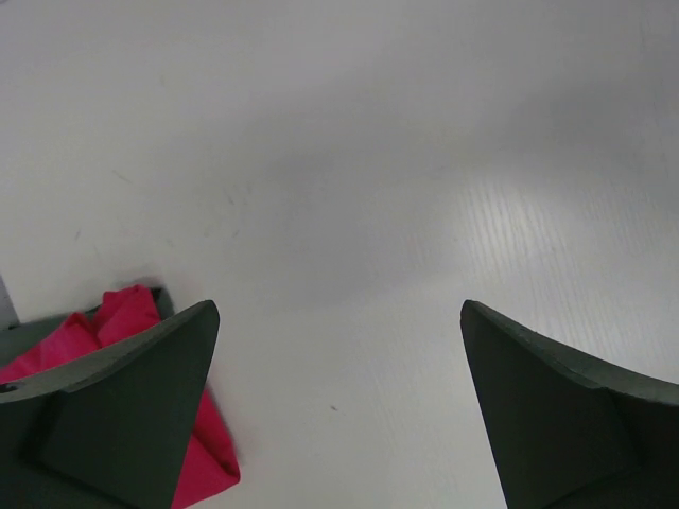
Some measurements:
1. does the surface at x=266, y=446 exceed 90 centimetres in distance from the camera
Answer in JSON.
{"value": false}
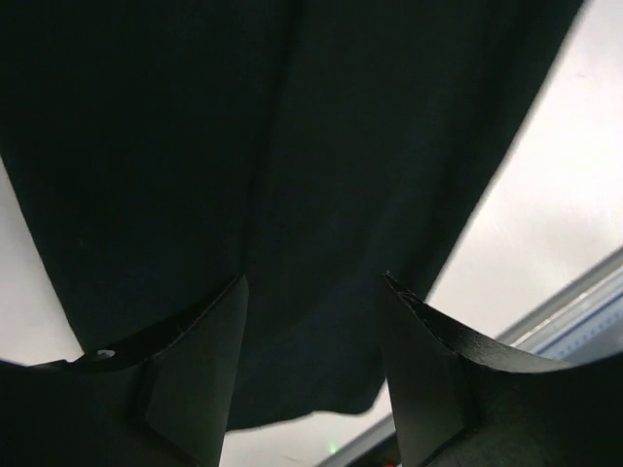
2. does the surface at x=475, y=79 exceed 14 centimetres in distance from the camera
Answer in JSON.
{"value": true}
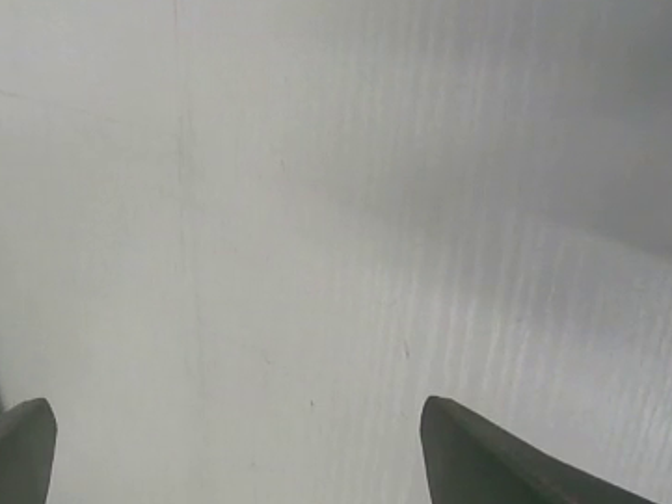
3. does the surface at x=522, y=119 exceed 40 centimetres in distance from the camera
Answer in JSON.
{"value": false}
